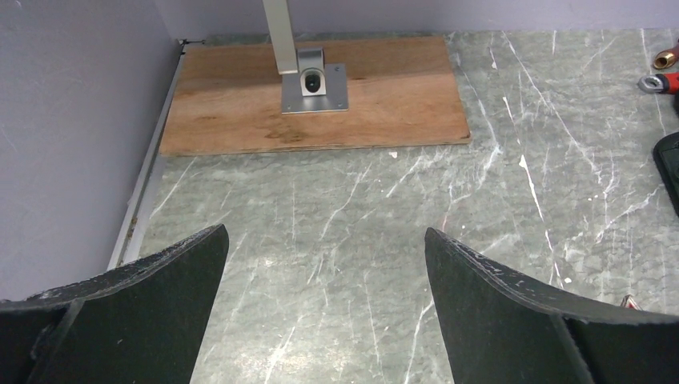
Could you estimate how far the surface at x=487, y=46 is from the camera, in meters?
0.591
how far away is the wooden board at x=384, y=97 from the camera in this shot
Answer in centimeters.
52.4
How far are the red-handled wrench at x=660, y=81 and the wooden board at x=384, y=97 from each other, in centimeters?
42.6
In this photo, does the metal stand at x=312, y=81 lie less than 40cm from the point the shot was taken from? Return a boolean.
false
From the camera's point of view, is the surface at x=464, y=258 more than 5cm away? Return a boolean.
true
